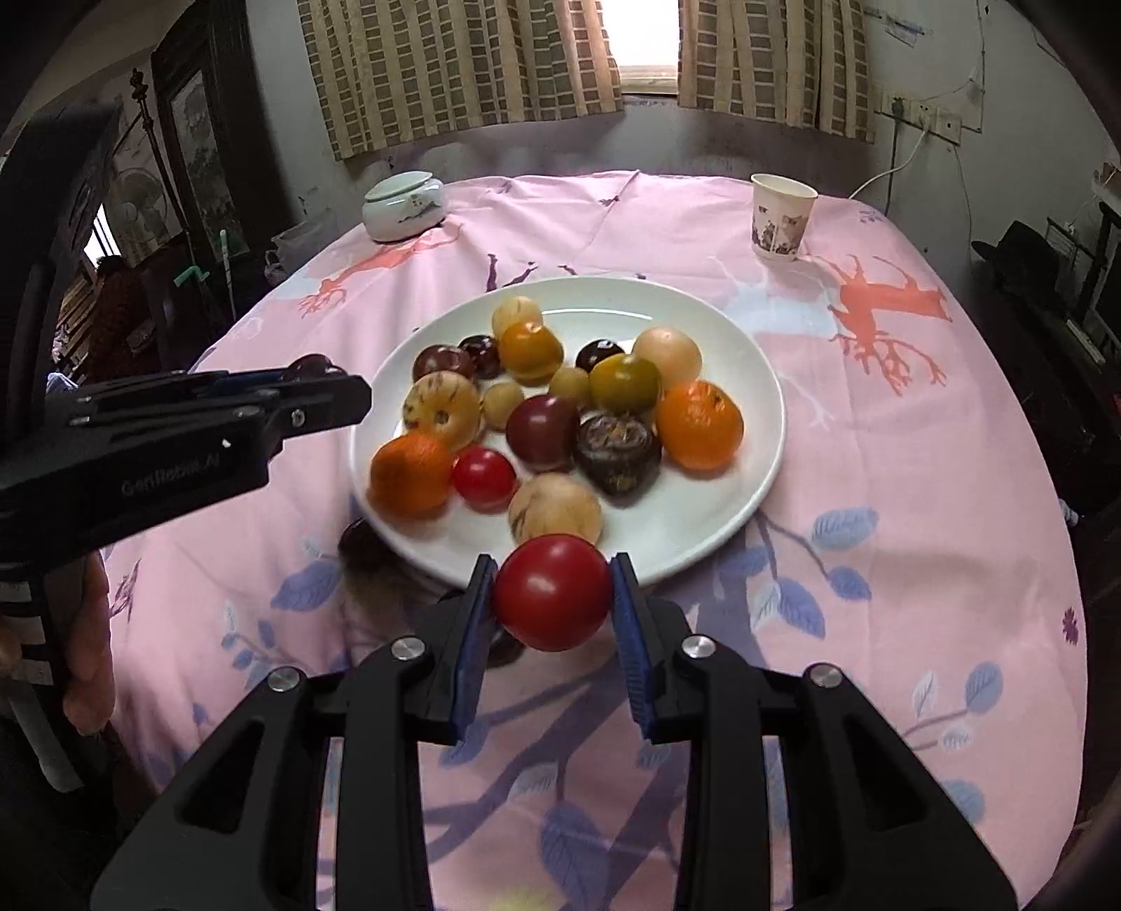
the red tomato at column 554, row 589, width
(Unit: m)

About 0.031 m across.

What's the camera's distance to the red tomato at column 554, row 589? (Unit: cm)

Somewhere near 10.6 cm.

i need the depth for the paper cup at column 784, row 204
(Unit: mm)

324 mm.

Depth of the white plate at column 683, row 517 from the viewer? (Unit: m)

Roughly 0.206 m.

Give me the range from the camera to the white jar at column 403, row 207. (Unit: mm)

About 517 mm from the camera.

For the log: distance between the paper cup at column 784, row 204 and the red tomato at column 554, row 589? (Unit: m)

roughly 0.422 m

